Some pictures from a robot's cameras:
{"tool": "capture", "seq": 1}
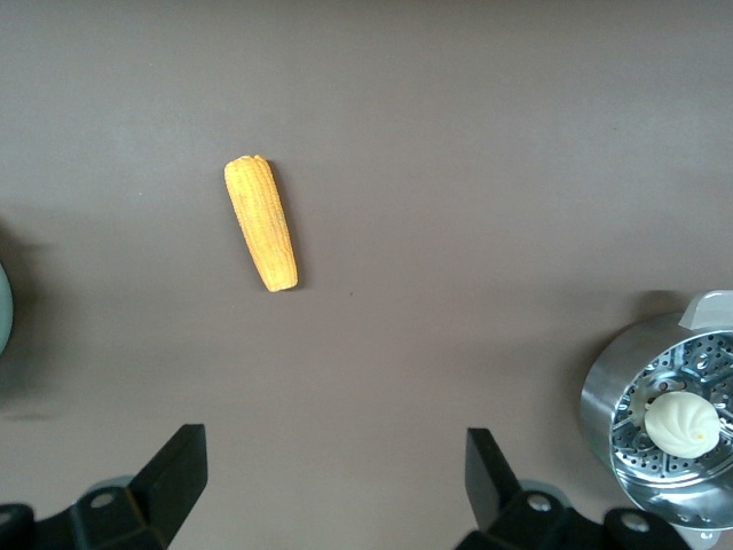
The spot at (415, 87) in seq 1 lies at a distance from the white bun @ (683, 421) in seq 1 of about 49.8 cm.
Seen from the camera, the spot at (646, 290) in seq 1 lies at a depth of 53.7 cm.
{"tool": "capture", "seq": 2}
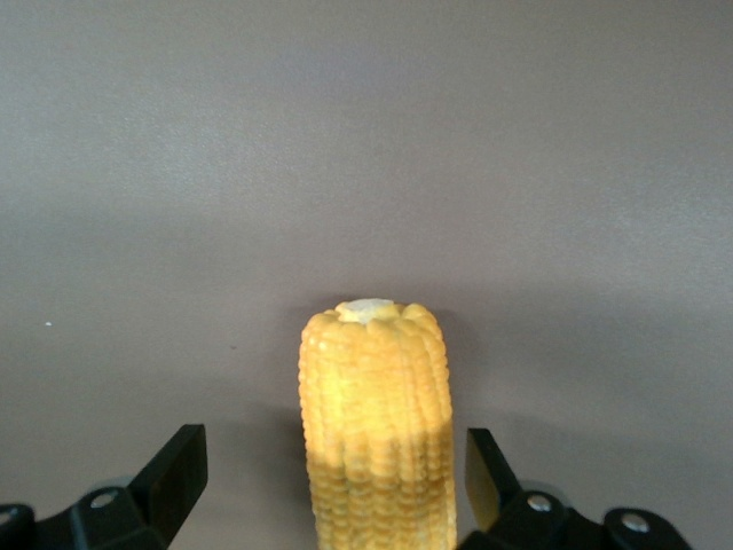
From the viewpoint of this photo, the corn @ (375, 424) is 13.5 cm away.
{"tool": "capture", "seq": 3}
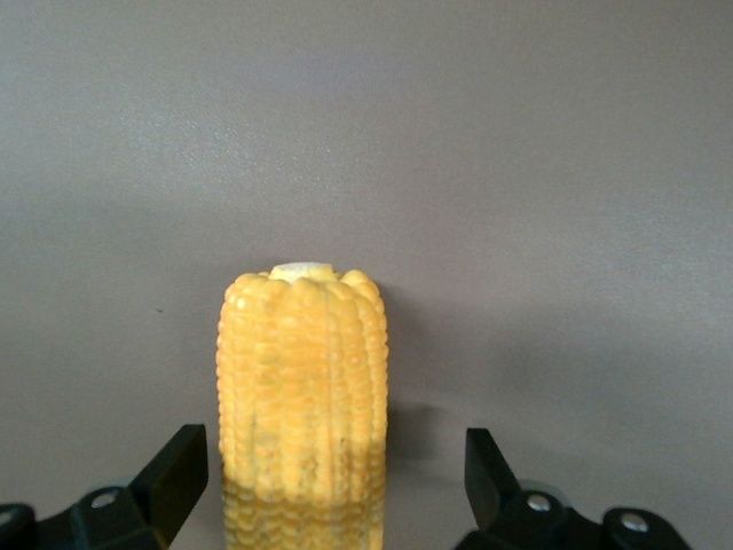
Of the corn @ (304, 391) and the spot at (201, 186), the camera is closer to the corn @ (304, 391).
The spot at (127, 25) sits 15.8 cm from the camera.
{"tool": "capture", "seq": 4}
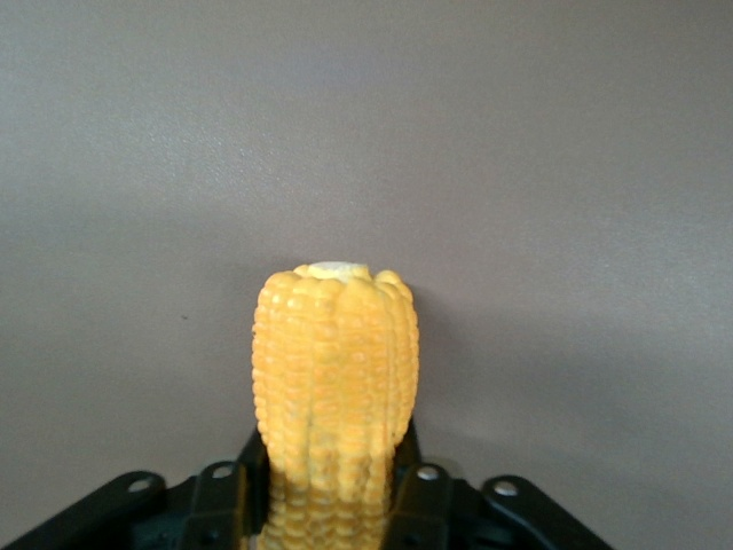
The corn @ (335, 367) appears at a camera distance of 12.2 cm.
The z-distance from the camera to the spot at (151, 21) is 16.6 cm.
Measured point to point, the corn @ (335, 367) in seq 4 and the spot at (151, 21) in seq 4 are 14.9 cm apart.
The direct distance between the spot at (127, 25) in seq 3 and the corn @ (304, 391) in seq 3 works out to 14.5 cm.
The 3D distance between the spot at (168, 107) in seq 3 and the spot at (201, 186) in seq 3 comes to 3.1 cm.
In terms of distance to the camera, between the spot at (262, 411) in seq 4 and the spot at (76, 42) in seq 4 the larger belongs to the spot at (76, 42) in seq 4.
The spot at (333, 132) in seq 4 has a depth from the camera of 16.5 cm.
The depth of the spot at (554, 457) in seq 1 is 57.9 cm.
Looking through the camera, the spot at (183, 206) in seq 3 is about 16.1 cm away.
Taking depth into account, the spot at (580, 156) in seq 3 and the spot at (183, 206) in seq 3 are 14.3 cm apart.
